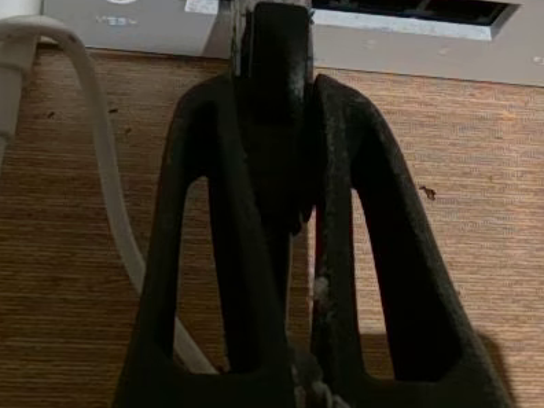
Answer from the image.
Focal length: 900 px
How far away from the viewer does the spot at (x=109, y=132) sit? approximately 14.6 cm
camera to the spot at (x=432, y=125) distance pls approximately 16.9 cm
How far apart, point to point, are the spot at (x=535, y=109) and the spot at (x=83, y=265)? approximately 9.1 cm
